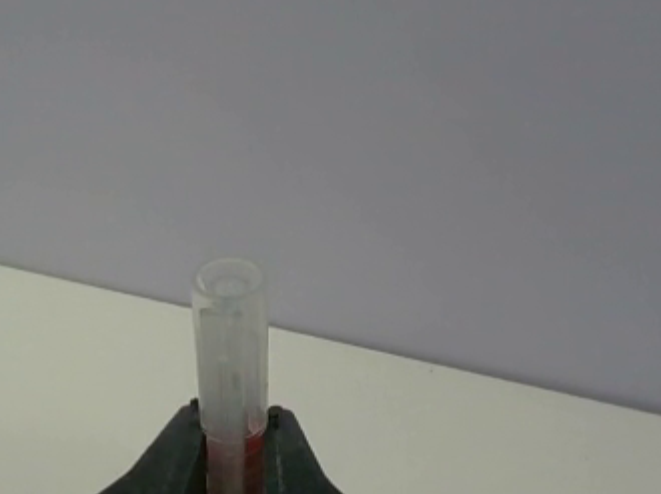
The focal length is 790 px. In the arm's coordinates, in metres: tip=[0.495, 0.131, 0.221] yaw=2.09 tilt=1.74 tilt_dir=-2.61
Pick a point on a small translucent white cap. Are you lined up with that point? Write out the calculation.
Small translucent white cap: pixel (229, 299)
Spot straight below the gripper: below the image
Offset right in the image: about -0.003 m
Offset up in the image: about -0.012 m, ignoring height (the point only appears above the landing spot because of the viewpoint)
Image right, in the arm's axes = (cos(yaw), sin(yaw)) = (cos(2.09), sin(2.09)) = (-0.496, 0.868)
Image up, in the arm's axes = (-sin(yaw), cos(yaw)) = (-0.868, -0.496)
Move = offset right * image right + offset up * image up = -0.003 * (-0.496, 0.868) + (-0.012) * (-0.868, -0.496) = (0.012, 0.003) m
Goal = tip + move = (0.495, 0.131) + (0.012, 0.003) = (0.507, 0.134) m
Length of the move = sqrt(0.012^2 + 0.003^2) = 0.012 m
Lined up (within 0.02 m)? 0.012 < 0.02, so yes
